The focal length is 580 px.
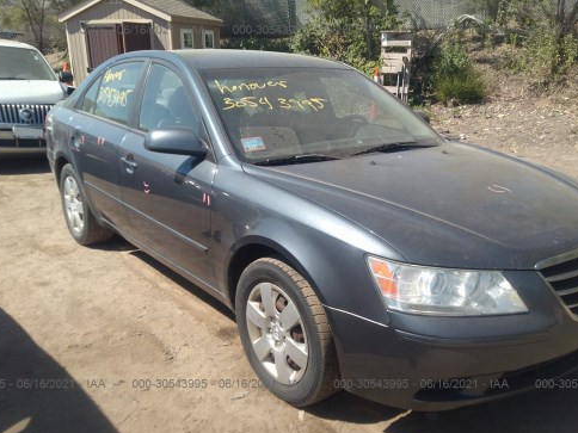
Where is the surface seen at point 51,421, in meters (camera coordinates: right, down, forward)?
(-1.15, 1.00, 2.85)

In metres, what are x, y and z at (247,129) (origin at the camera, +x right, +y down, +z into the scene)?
(-0.23, -0.49, 3.29)

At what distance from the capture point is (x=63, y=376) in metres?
3.23

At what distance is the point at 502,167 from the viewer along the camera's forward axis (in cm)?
329

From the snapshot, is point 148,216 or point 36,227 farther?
point 36,227

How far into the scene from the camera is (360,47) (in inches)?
641

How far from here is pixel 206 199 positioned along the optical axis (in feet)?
10.4

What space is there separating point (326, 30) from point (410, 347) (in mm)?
16109

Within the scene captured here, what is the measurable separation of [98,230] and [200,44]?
52.0ft

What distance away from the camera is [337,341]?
8.04 feet

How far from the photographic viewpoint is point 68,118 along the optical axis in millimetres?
5003

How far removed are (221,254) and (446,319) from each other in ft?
4.41

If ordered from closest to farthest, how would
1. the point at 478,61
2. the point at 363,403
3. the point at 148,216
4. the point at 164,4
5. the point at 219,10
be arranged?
the point at 363,403 < the point at 148,216 < the point at 478,61 < the point at 164,4 < the point at 219,10

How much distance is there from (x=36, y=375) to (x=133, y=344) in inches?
21.6

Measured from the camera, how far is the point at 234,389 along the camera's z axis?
3.06 metres

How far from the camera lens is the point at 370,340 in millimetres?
2319

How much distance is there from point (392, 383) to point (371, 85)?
98.2 inches

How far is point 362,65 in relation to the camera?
15.7 metres

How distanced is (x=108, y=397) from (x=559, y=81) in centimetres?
1226

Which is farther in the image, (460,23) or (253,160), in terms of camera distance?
(460,23)

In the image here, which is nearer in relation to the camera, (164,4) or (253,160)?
(253,160)

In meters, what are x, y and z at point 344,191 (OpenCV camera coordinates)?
(0.26, -0.12, 2.71)

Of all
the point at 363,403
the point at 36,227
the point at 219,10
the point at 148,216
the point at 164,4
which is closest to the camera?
the point at 363,403
